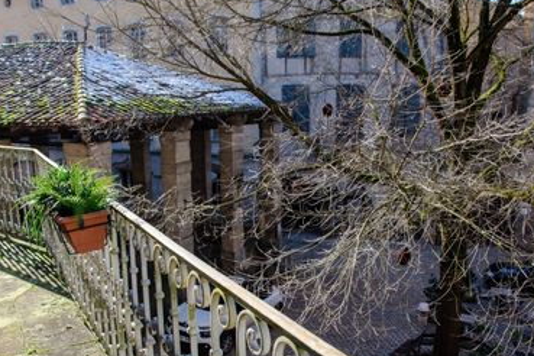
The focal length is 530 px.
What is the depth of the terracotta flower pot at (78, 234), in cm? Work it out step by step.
Edge pixels: (55, 221), (108, 221)
True size ≈ 29.0 cm
Size in the image = 108 - 55 = 53 px
Depth = focal length × true size / size in the image = 530 × 29.0 / 53 = 290.0 cm
